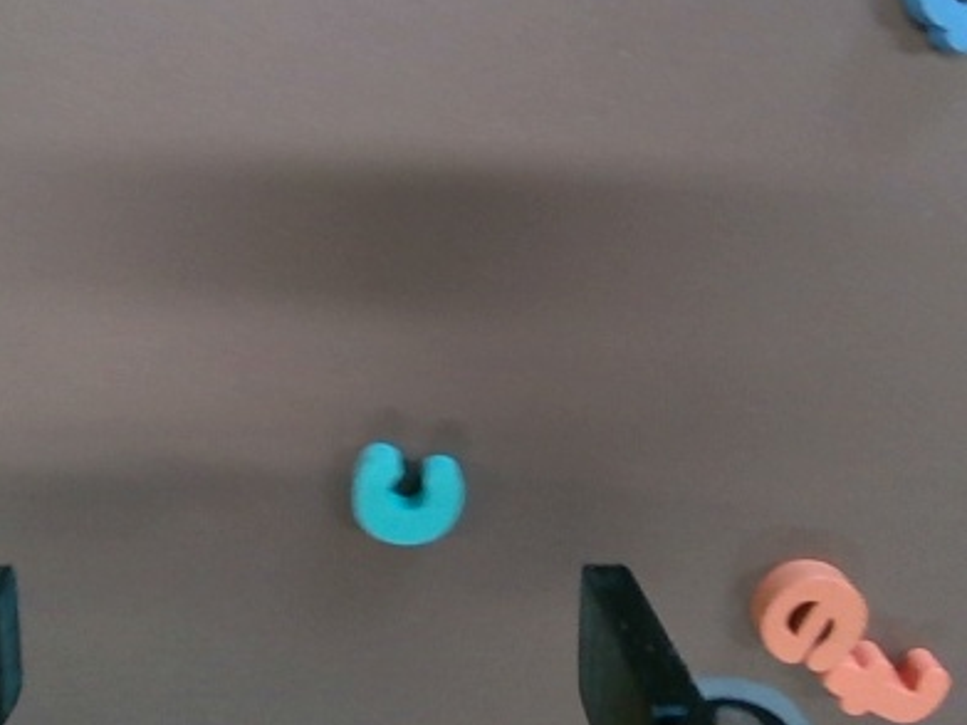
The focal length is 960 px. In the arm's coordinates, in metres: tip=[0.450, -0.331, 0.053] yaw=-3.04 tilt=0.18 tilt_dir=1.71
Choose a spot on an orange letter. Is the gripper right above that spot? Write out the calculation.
Orange letter: pixel (812, 614)
Where the gripper would land: (314, 423)
Gap right in the image ≈ 0.121 m
Gap up in the image ≈ -0.053 m
Image right, in the arm's axes = (cos(yaw), sin(yaw)) = (cos(-3.04), sin(-3.04)) = (-0.995, -0.101)
Image up, in the arm's axes = (-sin(yaw), cos(yaw)) = (0.101, -0.995)
Move = gap right · image right + gap up · image up = 0.121 · (-0.995, -0.101) + (-0.053) · (0.101, -0.995) = (-0.126, 0.041) m
Target = tip + move = (0.450, -0.331) + (-0.126, 0.041) = (0.324, -0.290) m
Length of the move = √((-0.126)² + 0.041²) = 0.133 m
Lined up (within 0.02 m)? 0.133 ≥ 0.02, so no
